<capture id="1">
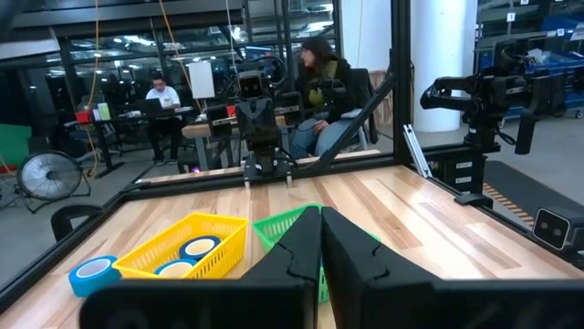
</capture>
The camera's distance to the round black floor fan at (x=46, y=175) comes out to 3.2 m.
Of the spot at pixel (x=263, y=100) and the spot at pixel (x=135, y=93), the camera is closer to the spot at pixel (x=263, y=100).
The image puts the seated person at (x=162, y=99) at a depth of 3.6 m.
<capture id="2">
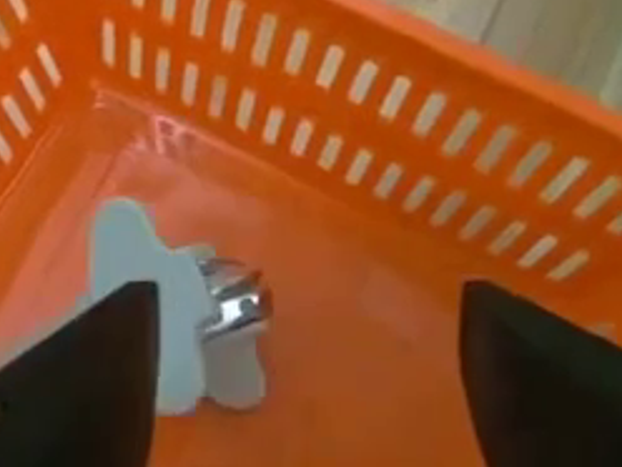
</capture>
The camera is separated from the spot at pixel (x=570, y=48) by 0.2 m.
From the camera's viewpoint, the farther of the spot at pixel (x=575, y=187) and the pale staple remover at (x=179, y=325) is the spot at pixel (x=575, y=187).
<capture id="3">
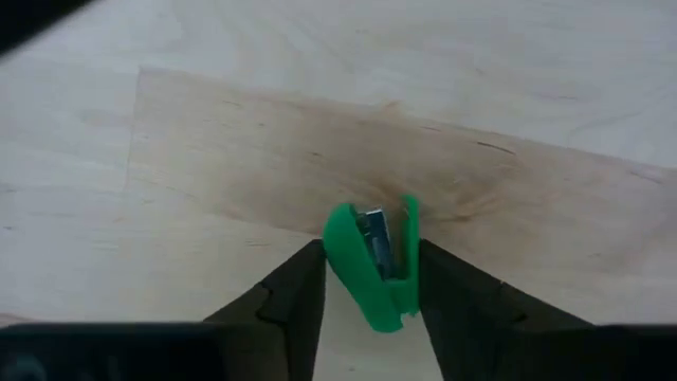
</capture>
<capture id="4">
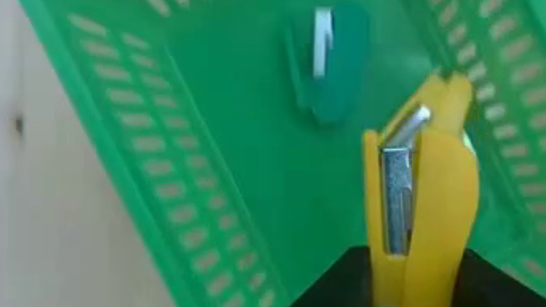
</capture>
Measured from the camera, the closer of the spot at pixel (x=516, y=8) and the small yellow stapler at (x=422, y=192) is the small yellow stapler at (x=422, y=192).
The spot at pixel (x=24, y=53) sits 0.2 m from the camera.
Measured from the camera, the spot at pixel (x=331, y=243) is 0.2 m away.
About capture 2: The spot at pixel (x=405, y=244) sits 0.2 m from the camera.
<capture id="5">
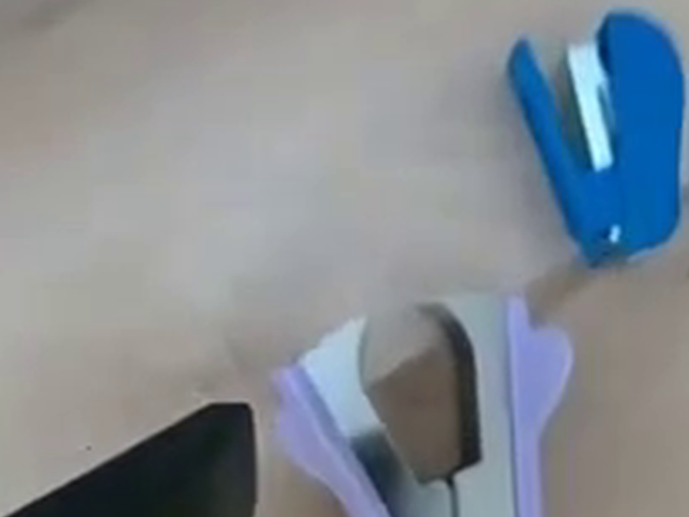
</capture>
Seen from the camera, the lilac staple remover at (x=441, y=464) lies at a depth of 0.2 m.
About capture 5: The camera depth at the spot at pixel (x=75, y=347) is 0.2 m.
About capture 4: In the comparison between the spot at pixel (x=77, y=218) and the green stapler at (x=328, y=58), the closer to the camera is the green stapler at (x=328, y=58).
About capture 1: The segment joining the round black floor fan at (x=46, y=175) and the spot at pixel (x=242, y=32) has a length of 2.8 m.
